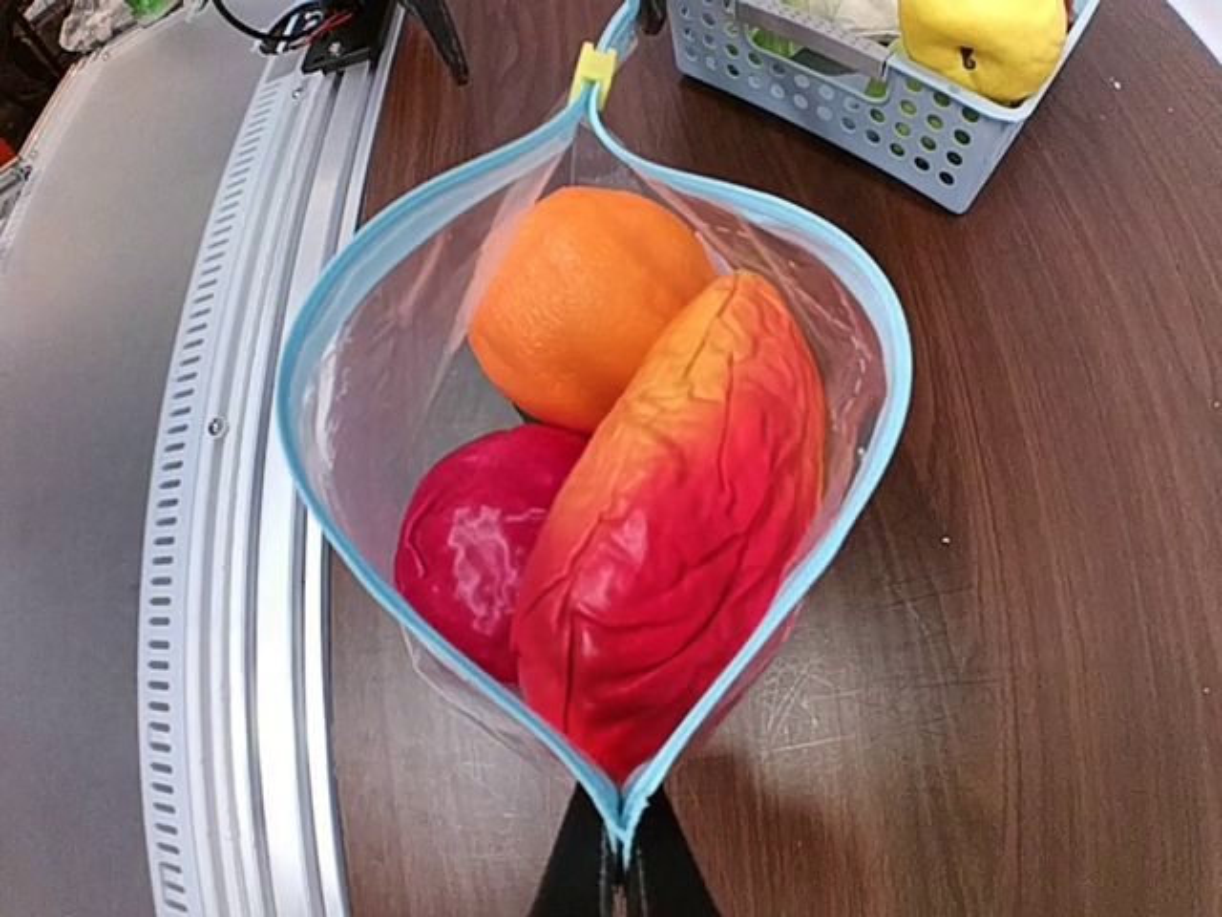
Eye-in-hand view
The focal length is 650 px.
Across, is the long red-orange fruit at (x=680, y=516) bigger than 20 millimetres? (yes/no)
Yes.

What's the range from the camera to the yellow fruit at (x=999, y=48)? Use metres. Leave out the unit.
0.189

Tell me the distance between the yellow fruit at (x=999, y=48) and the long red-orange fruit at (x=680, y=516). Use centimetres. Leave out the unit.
23.5

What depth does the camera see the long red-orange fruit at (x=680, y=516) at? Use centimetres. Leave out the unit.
10.3

